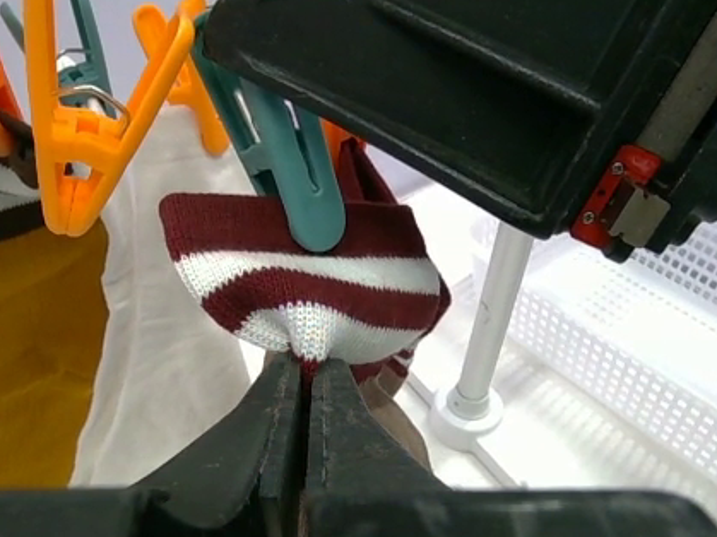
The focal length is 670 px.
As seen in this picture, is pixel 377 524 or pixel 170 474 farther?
pixel 170 474

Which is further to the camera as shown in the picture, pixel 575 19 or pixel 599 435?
pixel 599 435

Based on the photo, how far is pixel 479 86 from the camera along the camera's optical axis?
0.12 metres

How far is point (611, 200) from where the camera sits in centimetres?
12.1

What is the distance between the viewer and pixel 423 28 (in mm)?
119

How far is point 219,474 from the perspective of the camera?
0.08 meters

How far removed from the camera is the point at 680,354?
650 millimetres

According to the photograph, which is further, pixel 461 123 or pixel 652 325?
pixel 652 325

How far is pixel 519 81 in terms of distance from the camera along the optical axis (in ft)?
0.39

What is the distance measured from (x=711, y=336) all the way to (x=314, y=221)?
0.65 metres

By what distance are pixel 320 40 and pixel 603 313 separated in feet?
2.04

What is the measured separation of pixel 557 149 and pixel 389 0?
1.57 inches

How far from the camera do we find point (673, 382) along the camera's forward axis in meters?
0.49

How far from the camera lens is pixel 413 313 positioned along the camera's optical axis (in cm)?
15.6

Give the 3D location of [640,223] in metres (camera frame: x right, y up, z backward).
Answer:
(0.049, 0.008, -0.119)

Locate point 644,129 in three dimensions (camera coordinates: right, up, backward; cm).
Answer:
(4.9, 2.4, -11.7)

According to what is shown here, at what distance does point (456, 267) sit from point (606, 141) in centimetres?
61.6
